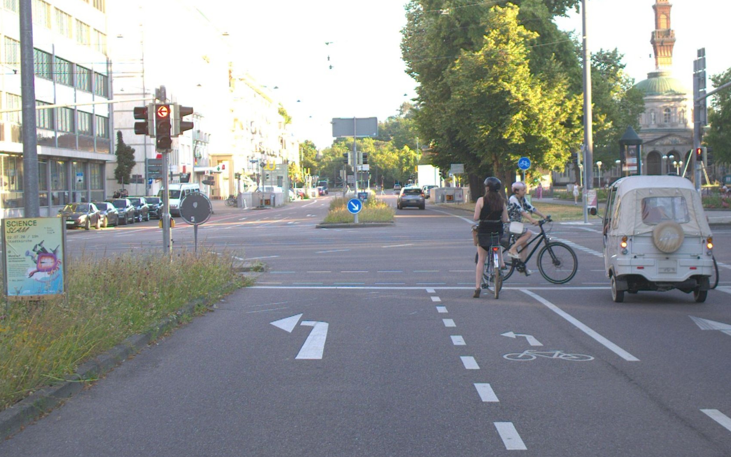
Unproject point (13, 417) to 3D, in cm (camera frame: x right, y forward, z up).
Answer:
(-220, 925, -117)

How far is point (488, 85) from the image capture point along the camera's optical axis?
7844 cm

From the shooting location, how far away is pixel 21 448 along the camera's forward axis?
8.70 metres

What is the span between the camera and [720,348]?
1456 cm

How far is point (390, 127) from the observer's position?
65.3 m

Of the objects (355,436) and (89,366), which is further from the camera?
(89,366)

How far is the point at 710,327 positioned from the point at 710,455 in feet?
27.4

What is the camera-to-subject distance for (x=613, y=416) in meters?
10.2

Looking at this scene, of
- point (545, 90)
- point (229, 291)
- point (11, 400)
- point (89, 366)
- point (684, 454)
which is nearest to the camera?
point (684, 454)

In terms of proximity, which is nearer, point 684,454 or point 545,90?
point 684,454

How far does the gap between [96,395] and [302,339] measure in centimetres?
438

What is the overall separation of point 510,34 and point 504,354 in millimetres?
65716

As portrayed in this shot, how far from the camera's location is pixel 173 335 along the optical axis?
15251mm

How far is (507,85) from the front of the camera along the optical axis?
78620 millimetres

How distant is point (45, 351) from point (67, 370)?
0.78ft

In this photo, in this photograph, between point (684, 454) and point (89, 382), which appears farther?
point (89, 382)

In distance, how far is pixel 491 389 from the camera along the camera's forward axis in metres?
11.5

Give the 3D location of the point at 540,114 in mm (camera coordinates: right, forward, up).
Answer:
(8857, 75334, 5779)

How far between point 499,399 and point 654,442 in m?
2.04

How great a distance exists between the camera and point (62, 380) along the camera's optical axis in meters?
10.7

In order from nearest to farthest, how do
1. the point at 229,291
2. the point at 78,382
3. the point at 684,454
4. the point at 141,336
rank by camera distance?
the point at 684,454
the point at 78,382
the point at 141,336
the point at 229,291

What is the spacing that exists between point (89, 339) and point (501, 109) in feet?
227

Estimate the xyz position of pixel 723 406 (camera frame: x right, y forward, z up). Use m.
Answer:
(2.59, 10.75, -1.28)
